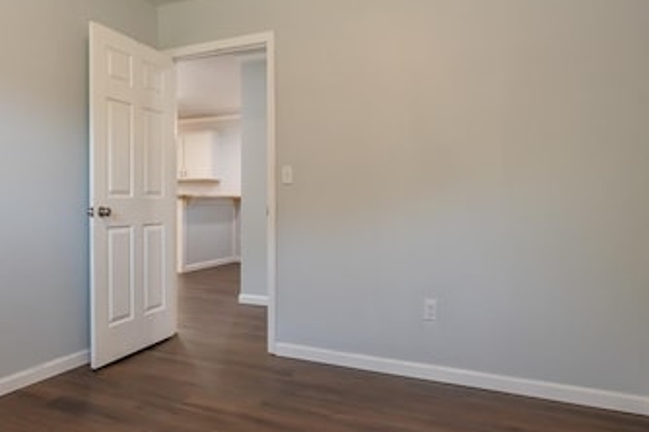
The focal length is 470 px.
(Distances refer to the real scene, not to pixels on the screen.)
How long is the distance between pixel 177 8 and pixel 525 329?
117 inches

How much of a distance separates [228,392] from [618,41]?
2.52 m

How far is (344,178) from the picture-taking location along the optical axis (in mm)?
2867

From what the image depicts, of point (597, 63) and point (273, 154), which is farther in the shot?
point (273, 154)

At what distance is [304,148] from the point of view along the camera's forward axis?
2.95 metres

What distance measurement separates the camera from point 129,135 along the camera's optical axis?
9.21 feet

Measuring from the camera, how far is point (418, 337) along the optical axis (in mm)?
2769

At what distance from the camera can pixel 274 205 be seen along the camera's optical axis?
9.81 feet

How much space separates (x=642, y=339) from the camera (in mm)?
2453

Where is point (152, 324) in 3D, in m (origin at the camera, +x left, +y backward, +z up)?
(1.19, -3.05, -0.73)

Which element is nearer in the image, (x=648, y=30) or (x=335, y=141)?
(x=648, y=30)

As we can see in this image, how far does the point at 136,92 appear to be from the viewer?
2868mm

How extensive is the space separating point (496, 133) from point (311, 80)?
3.55ft

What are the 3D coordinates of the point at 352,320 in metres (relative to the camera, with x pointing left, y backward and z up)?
(-0.13, -2.89, -0.62)

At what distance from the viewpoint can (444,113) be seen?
2.68 metres

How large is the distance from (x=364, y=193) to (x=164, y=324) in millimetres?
1653

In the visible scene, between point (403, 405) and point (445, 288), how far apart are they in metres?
0.67

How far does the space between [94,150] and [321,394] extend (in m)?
1.82

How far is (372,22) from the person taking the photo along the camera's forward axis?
110 inches

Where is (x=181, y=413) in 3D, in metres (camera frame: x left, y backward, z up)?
(0.68, -2.13, -0.92)
